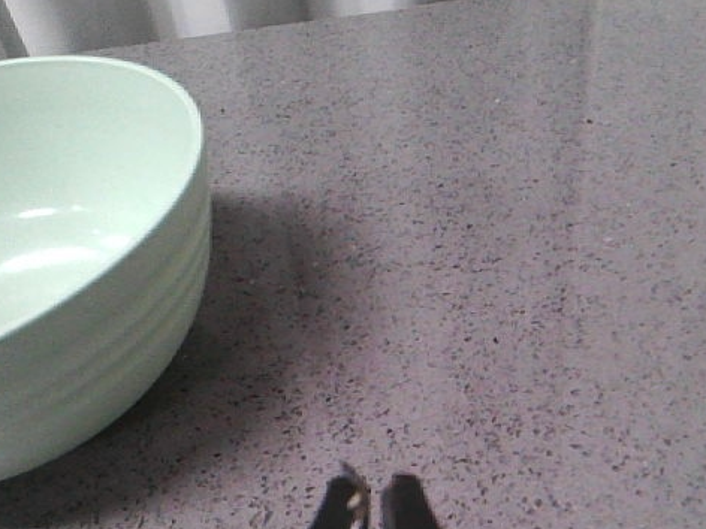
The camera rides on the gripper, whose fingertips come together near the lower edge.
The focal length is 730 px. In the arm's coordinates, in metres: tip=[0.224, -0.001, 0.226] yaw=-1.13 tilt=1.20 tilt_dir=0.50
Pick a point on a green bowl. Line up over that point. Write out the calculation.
Green bowl: at (27, 254)
Where the gripper would land: below the picture
Gap right in the picture ≈ -0.168 m
Gap up in the picture ≈ 0.212 m
Picture right, in the arm's axes = (cos(yaw), sin(yaw)) = (cos(-1.13), sin(-1.13)) = (0.427, -0.904)
Picture up, in the arm's axes = (-sin(yaw), cos(yaw)) = (0.904, 0.427)
Move = gap right * picture right + gap up * picture up = -0.168 * (0.427, -0.904) + 0.212 * (0.904, 0.427) = (0.120, 0.242) m
Goal = tip + move = (0.224, -0.001) + (0.120, 0.242) = (0.344, 0.241) m
Length of the move = sqrt(0.120^2 + 0.242^2) = 0.270 m
Already lined up (within 0.02 m)? 0.270 >= 0.02, so no
